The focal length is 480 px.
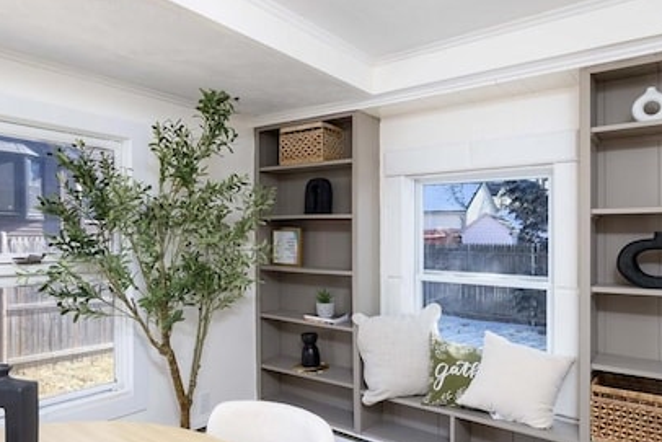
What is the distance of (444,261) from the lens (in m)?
2.98

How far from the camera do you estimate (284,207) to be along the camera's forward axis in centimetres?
353

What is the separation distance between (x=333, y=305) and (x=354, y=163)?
933 millimetres

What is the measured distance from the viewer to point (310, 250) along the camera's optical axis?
134 inches

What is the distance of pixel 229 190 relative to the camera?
2.49m

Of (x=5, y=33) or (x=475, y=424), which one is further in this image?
(x=475, y=424)

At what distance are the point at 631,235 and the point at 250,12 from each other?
2020 millimetres

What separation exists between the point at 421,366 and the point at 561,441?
0.77 metres

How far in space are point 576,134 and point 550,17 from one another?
58cm

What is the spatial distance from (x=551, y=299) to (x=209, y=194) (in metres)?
1.86

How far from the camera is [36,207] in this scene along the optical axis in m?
2.37

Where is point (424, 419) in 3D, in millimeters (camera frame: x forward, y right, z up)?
(2880, 566, -1201)

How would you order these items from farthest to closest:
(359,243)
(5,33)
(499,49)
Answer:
(359,243)
(499,49)
(5,33)

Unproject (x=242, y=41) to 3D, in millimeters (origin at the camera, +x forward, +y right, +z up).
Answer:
(2042, -377, 760)

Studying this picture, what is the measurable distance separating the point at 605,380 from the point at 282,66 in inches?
84.9

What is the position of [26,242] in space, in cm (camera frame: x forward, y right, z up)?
(235, -149, -10)

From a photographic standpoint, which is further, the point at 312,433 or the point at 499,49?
the point at 499,49

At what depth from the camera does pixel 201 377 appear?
3.05 metres

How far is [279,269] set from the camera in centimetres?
328

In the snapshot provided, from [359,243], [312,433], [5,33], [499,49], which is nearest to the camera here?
[312,433]

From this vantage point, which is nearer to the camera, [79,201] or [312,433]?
[312,433]

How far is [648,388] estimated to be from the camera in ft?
7.19

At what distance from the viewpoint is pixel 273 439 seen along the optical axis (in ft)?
5.33
